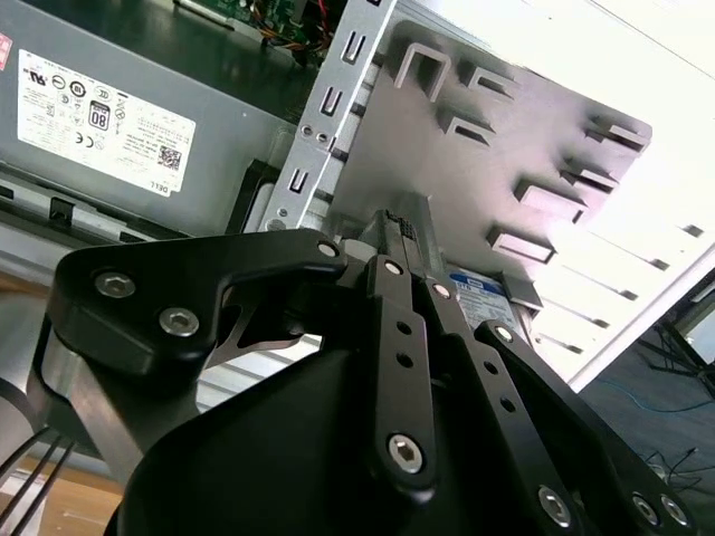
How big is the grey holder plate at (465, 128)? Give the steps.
Actual size ~ 21.0 cm
Edges: (365, 113), (594, 211)
Apparent size = sqrt((594 - 365)**2 + (211 - 113)**2) = 249 px
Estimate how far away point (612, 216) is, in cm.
38.5
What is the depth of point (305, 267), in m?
0.11
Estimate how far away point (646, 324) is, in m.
0.45
